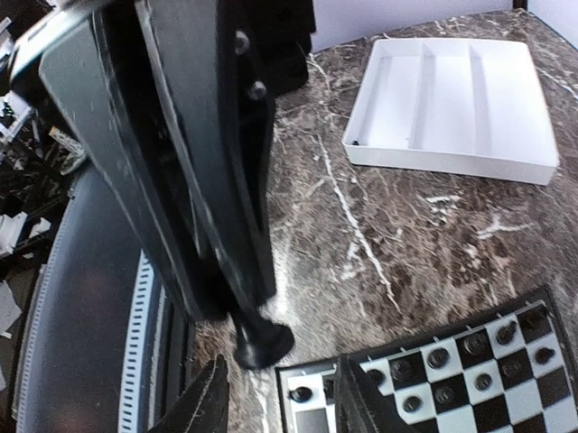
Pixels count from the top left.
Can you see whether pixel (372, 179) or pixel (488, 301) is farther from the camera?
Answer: pixel (372, 179)
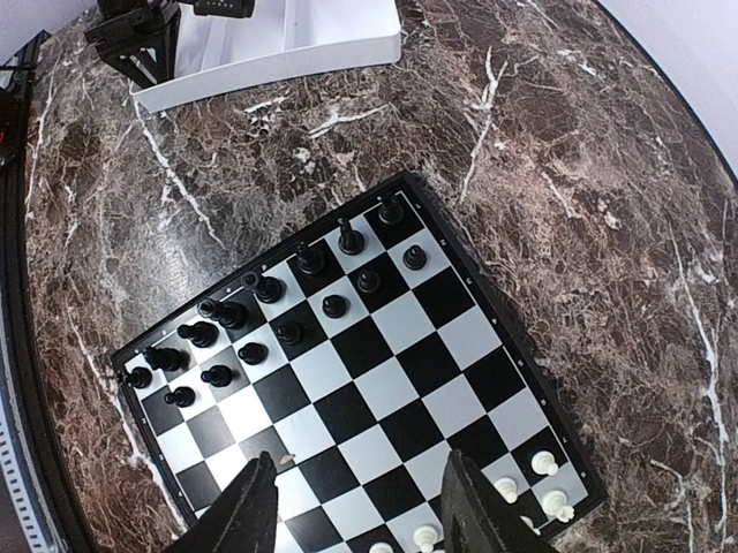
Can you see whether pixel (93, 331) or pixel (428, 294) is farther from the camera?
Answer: pixel (93, 331)
